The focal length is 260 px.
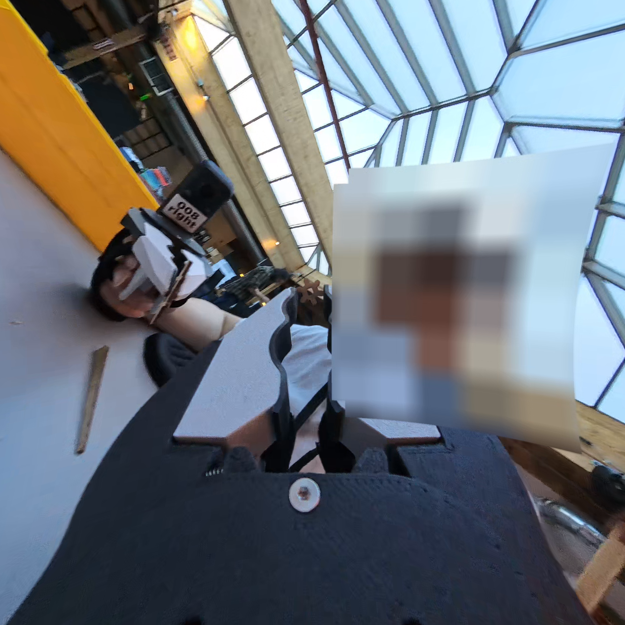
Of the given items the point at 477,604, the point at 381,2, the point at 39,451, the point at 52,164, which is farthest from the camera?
the point at 381,2

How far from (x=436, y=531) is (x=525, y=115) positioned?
5795mm

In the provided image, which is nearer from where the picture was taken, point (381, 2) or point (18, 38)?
point (18, 38)

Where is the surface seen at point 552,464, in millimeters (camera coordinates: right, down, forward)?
(3077, 1953, 3366)

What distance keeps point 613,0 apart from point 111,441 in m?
5.036

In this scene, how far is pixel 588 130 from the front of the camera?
10.594 feet

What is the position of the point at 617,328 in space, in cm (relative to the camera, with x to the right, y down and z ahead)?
(434.9, 22.5, 374.5)

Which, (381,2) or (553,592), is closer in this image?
(553,592)

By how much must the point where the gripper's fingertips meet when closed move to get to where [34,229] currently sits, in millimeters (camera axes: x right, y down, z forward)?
(-269, -66, 102)

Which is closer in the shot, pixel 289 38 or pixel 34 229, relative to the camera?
pixel 34 229

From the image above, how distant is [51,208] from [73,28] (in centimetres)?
738.4

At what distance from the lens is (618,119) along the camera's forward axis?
296.2 cm

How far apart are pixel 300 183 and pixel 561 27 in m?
3.569

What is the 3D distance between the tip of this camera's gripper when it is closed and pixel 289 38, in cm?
670.5

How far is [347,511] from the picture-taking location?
4.8cm

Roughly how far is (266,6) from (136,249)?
15.913ft

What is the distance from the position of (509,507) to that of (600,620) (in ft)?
18.002

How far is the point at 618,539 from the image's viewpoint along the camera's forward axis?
101.61 inches

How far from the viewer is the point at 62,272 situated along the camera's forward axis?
0.250m

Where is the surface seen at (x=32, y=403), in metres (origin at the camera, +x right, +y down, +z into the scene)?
(-0.148, 0.048, 0.139)

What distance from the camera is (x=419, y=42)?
14.272ft

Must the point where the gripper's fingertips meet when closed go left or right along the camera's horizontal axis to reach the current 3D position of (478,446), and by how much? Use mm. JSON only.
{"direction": "right", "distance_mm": 40}

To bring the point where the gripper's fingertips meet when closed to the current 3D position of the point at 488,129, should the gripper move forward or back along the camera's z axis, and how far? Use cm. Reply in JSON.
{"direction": "forward", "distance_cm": 431.3}

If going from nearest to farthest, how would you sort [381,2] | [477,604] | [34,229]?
1. [477,604]
2. [34,229]
3. [381,2]

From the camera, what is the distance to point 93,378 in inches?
7.58

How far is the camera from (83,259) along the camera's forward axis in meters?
0.313

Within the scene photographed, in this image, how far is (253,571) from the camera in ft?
0.136
